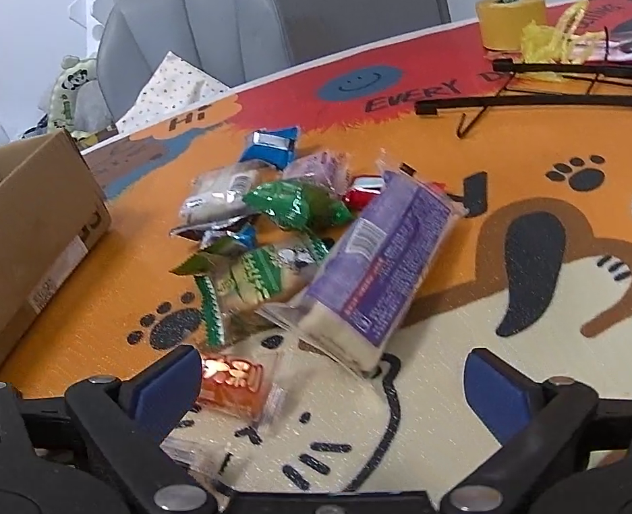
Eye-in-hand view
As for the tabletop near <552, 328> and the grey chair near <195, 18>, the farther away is the grey chair.
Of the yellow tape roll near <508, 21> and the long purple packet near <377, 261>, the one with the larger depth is the yellow tape roll.
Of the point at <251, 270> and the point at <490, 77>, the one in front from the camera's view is the point at <251, 270>.
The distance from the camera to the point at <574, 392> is nine centimetres.
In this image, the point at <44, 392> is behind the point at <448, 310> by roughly four centimetres.
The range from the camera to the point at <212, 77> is one hundred fifteen centimetres.
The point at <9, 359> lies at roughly thirty-three centimetres from the camera.
